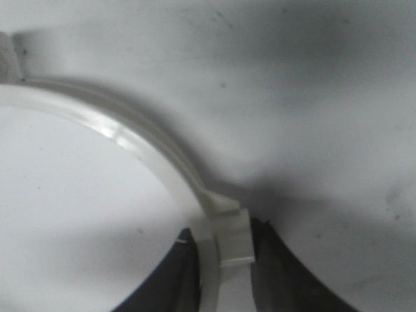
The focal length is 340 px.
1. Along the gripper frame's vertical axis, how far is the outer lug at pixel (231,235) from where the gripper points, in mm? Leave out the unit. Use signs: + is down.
-8
